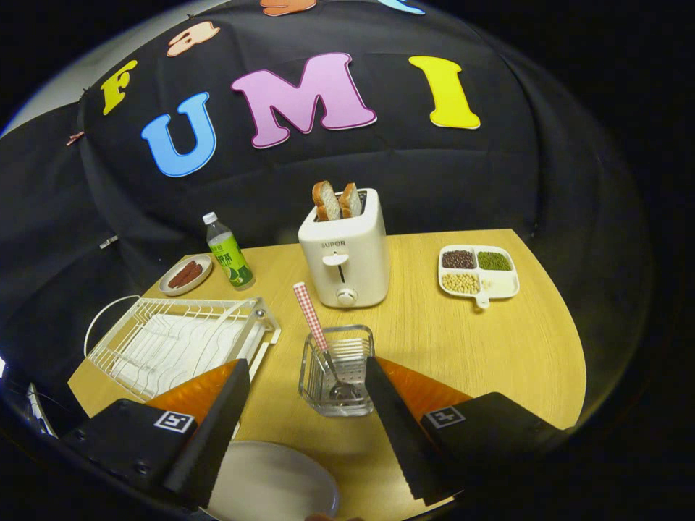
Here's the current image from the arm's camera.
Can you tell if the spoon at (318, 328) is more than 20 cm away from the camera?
yep
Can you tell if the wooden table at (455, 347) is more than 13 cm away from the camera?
yep
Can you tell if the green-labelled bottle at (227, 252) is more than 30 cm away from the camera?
yep
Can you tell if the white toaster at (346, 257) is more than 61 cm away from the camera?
nope
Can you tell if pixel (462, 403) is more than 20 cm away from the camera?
nope
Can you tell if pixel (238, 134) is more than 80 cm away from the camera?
nope
